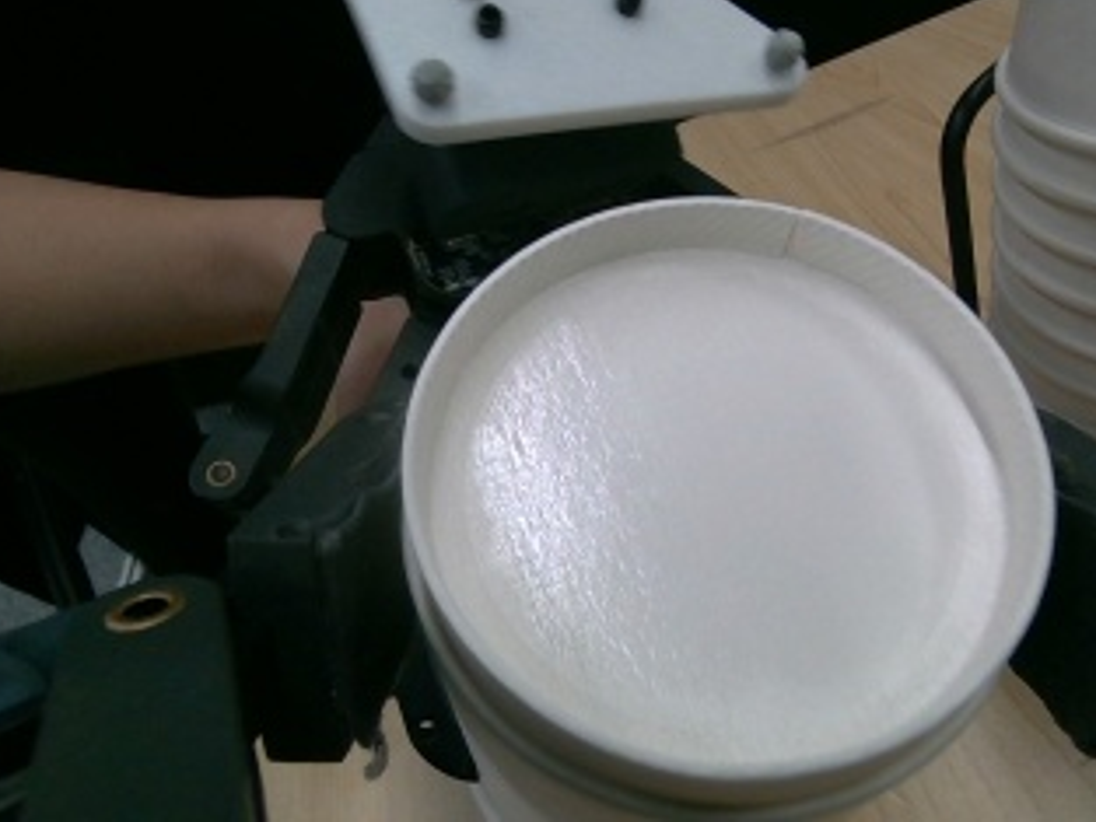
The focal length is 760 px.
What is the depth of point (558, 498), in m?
0.073
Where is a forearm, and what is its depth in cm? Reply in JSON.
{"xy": [61, 278], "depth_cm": 25.6}
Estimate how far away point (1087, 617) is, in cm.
7.3
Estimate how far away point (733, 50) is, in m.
0.115
